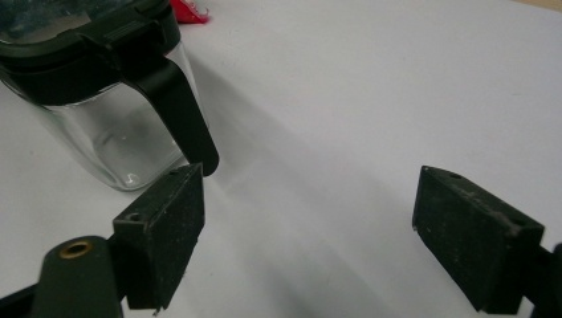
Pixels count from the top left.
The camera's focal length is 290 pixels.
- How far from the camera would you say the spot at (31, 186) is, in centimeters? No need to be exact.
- Approx. 18 centimeters
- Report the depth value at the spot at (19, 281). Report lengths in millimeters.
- Approx. 139 millimeters
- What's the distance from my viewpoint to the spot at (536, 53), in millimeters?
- Approx. 236 millimeters
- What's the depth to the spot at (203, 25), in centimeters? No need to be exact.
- Approx. 31 centimeters
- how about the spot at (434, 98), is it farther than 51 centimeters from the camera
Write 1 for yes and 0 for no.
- 0
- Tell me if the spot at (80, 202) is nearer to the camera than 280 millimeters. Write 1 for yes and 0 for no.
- 1
